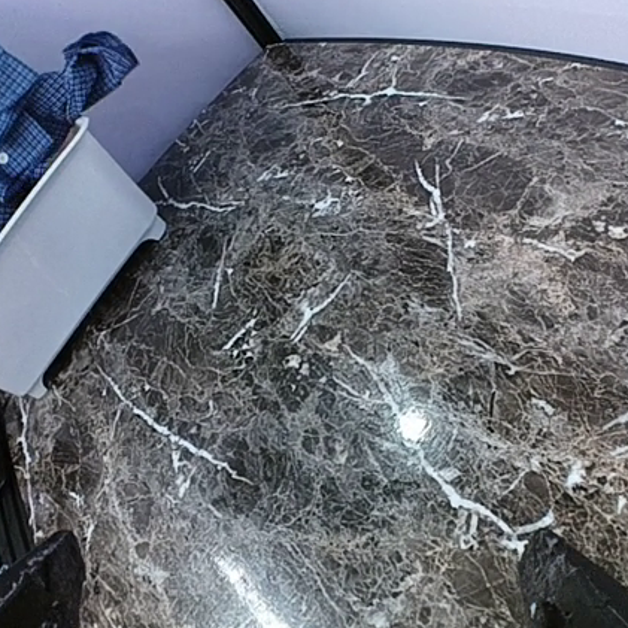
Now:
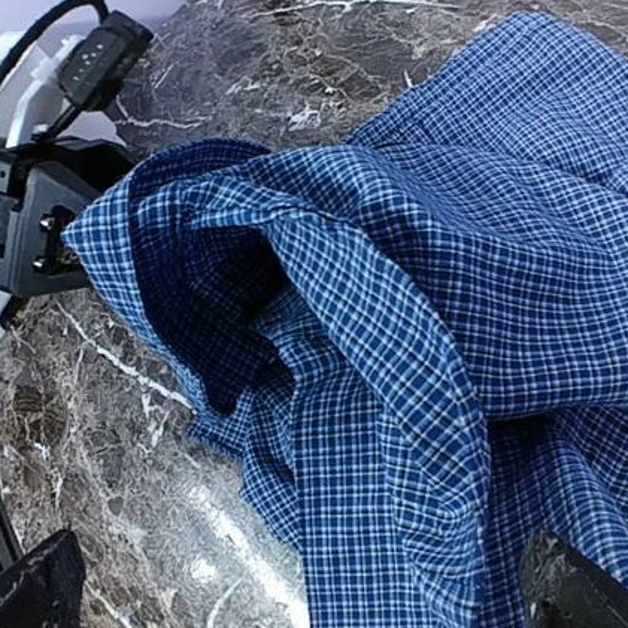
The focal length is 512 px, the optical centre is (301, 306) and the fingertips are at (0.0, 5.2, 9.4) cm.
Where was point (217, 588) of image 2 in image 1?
[229, 625]
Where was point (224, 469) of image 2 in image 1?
[243, 518]
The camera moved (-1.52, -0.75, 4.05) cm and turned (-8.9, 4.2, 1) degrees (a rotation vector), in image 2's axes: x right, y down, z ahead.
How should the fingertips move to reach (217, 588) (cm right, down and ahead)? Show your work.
Same point in image 1: (229, 625)
Lens distortion: too large to triangulate
Estimated depth ≈ 28.4 cm
Right of the camera ≈ -5.3 cm
Down from the camera ≈ 17.6 cm
From the fingertips = (right, down, depth) - fingertips = (-5.3, 17.6, 28.4) - (0.0, 5.2, 9.4) = (-5.3, 12.4, 19.0) cm
Between the fingers? no
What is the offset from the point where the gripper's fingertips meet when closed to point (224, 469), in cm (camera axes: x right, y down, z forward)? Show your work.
Same point in image 1: (243, 518)
Lens distortion: too large to triangulate
Estimated depth ≈ 31.6 cm
Right of the camera ≈ -4.9 cm
Down from the camera ≈ 10.5 cm
From the fingertips = (right, down, depth) - fingertips = (-4.9, 10.5, 31.6) - (0.0, 5.2, 9.4) = (-4.9, 5.3, 22.2) cm
Between the fingers? no
